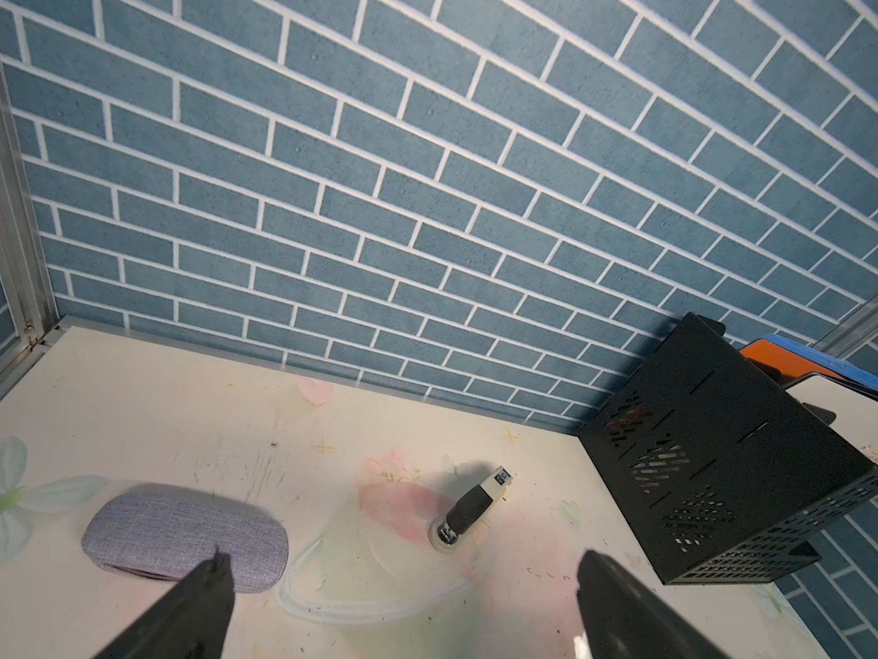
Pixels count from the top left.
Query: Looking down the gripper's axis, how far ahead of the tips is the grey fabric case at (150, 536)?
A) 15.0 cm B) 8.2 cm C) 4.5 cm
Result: A)
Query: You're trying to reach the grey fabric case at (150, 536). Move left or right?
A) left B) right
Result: A)
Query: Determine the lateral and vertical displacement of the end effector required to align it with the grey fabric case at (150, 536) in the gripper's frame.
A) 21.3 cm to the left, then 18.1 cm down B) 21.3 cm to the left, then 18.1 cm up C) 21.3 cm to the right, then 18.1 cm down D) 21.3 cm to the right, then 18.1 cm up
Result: A)
